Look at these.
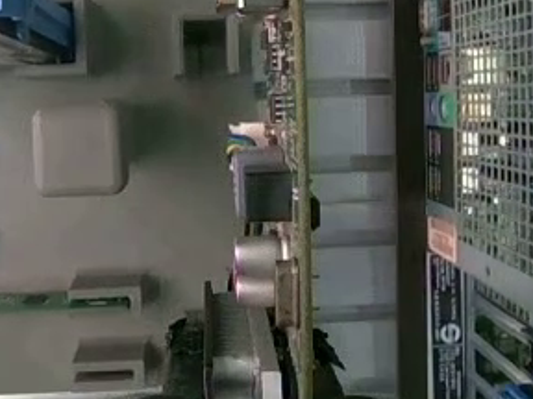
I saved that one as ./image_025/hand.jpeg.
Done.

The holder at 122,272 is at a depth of 376 mm.
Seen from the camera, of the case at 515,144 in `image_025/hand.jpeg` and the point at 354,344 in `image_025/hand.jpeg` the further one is the point at 354,344 in `image_025/hand.jpeg`.
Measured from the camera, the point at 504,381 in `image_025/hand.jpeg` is 335 mm away.
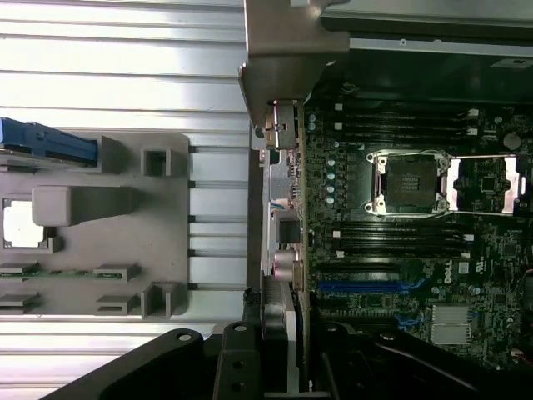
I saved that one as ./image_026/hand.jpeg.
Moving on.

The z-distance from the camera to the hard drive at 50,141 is 257 mm.
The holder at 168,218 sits 374 mm from the camera.
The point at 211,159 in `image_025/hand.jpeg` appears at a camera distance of 373 mm.
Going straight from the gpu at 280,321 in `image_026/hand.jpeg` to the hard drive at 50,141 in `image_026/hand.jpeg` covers 244 mm.
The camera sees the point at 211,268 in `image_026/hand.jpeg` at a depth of 384 mm.
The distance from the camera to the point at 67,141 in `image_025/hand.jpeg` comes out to 226 mm.
